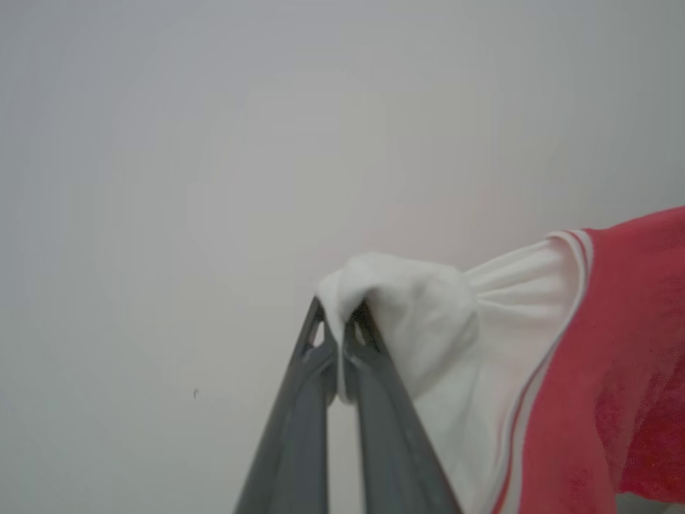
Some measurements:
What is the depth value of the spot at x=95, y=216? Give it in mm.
325 mm
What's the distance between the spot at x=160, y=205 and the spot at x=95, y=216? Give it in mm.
61 mm
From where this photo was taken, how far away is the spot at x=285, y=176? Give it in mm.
349 mm
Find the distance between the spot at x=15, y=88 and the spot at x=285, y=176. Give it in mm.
267 mm
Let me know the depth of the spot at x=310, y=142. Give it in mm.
351 mm
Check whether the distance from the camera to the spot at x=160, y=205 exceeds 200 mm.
Yes
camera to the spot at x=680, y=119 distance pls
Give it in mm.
410 mm
